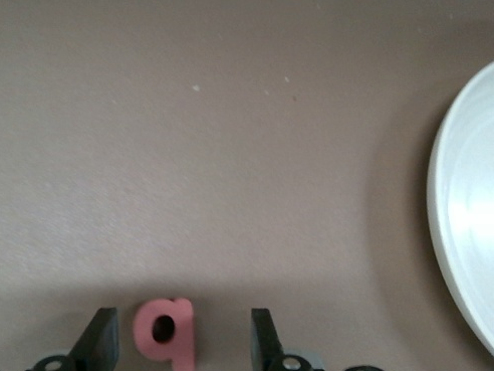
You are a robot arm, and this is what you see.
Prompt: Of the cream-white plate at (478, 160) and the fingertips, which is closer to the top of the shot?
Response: the cream-white plate at (478, 160)

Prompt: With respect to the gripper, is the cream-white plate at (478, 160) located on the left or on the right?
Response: right

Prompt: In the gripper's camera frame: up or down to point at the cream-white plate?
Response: up

